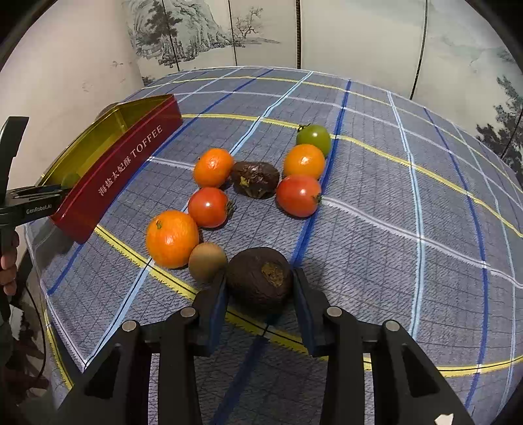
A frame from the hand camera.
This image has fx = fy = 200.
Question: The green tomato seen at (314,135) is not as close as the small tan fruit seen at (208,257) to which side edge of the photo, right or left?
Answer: left

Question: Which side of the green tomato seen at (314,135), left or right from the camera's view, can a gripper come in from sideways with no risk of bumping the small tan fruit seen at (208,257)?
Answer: right

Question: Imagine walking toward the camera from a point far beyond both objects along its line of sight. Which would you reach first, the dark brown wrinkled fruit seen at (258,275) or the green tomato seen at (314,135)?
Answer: the green tomato

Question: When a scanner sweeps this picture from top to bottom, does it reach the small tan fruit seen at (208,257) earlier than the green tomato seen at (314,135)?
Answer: no

